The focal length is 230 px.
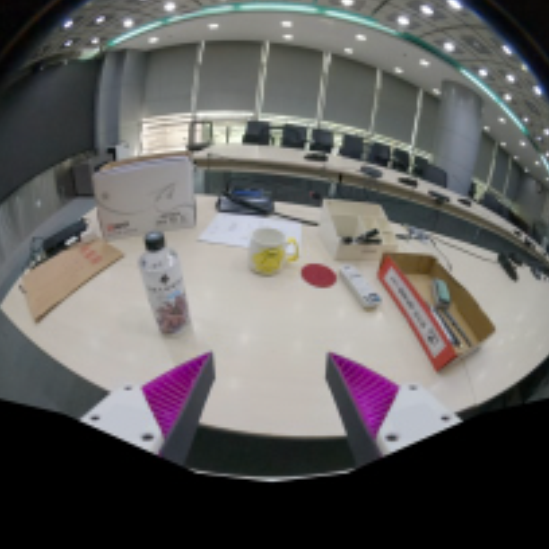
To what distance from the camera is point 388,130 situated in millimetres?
4419

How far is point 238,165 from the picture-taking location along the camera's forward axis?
1.91 meters

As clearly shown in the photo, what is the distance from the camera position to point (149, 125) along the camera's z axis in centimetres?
398.8

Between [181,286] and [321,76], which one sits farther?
[321,76]

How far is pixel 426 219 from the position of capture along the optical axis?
199.8 cm

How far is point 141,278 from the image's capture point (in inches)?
20.40

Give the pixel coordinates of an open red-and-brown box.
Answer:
(434,308)

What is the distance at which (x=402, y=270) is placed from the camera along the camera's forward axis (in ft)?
2.10

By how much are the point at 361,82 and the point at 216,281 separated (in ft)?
19.04

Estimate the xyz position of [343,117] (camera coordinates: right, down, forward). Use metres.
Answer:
(1.572, -3.565, 4.293)

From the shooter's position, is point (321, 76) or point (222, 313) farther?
point (321, 76)

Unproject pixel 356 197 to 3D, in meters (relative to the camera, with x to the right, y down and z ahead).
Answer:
(0.758, -0.703, 1.997)

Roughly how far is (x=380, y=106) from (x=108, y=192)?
5.93 metres

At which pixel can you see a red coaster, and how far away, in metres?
(318, 275), 0.604 metres

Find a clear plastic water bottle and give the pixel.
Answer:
(165, 283)

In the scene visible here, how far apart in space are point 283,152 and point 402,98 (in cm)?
450.3

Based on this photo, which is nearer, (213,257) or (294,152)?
(213,257)

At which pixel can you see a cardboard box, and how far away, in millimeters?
[146, 195], 605 millimeters

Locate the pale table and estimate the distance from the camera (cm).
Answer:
(254, 332), 44.2 cm

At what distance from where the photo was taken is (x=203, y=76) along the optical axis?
3.48 meters

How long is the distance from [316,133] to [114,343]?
5191 millimetres

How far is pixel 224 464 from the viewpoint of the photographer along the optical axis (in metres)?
0.89

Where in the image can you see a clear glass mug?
(273, 248)
